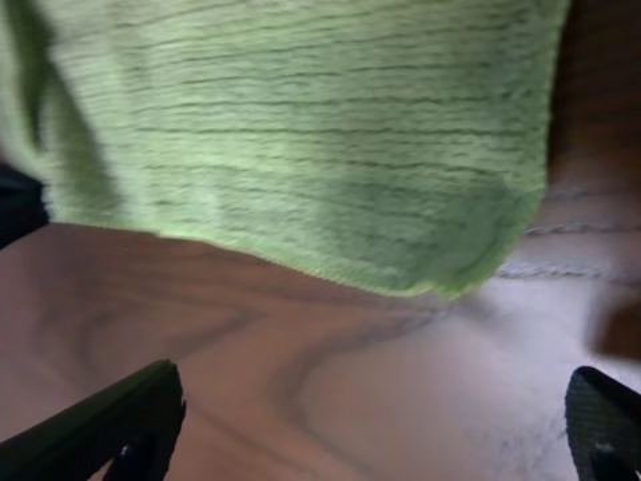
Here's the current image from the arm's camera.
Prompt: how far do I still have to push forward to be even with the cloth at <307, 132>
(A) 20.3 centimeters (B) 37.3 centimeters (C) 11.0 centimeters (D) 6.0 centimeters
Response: D

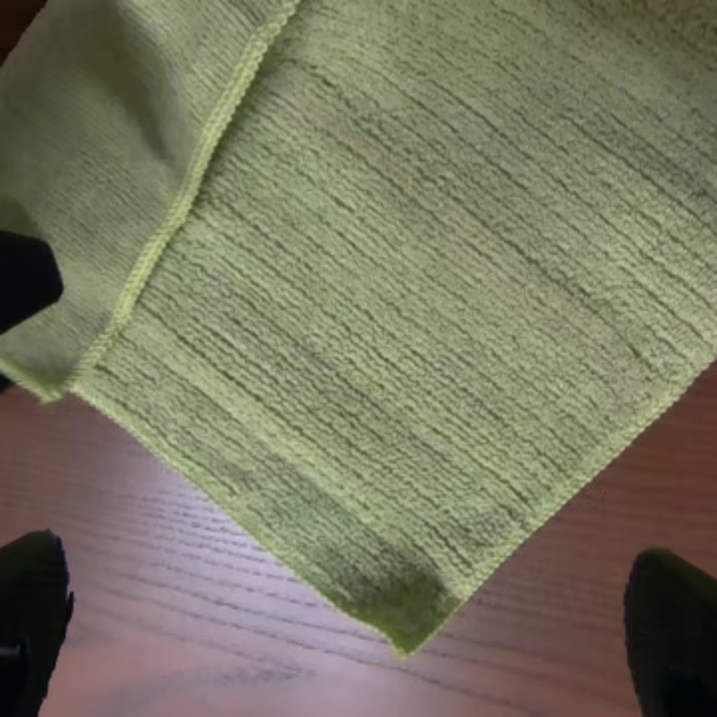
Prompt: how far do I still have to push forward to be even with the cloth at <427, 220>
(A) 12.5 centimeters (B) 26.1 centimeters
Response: A

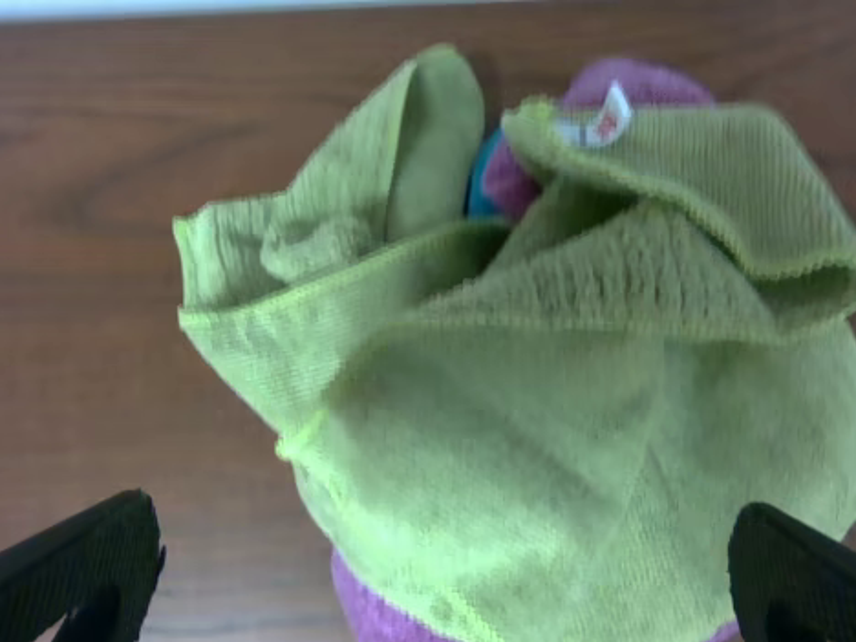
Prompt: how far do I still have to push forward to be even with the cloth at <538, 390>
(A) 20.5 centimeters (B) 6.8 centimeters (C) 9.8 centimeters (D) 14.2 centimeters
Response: B

